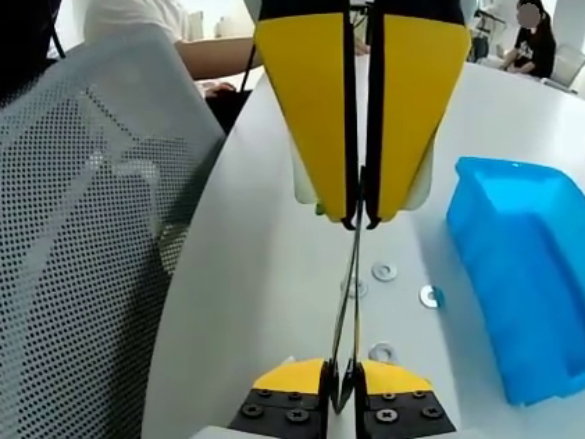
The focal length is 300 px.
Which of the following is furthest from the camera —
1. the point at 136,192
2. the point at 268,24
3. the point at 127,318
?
the point at 136,192

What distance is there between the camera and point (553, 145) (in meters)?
0.30

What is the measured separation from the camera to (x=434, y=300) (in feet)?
0.52

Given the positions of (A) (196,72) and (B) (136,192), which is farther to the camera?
(A) (196,72)

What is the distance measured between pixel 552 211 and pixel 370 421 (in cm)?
24.1

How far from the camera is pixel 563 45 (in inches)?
76.46

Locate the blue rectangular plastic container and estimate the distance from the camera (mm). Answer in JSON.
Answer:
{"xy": [552, 278], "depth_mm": 153}

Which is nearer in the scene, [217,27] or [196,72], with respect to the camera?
[196,72]

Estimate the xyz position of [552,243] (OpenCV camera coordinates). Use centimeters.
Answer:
(21.3, 1.9, 17.3)

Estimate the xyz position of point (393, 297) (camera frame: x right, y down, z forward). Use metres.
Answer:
(0.060, 0.047, 0.164)

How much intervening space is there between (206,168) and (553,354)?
1.036 feet

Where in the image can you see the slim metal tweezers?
(350, 284)

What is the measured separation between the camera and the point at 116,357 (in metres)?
0.15

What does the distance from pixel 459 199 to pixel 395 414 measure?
16.1cm

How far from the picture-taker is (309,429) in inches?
2.41

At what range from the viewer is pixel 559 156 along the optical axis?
281mm

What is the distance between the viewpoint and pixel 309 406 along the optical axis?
0.07 meters

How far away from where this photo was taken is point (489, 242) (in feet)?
0.47

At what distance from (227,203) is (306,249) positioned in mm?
80
